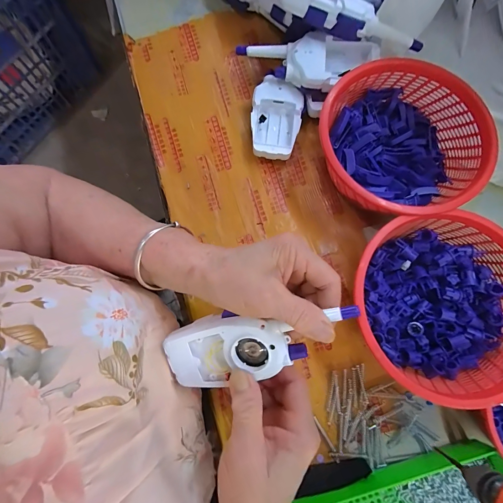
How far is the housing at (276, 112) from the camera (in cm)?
37.1
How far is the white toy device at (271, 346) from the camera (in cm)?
24.0
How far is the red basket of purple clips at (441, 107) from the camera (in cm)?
34.0
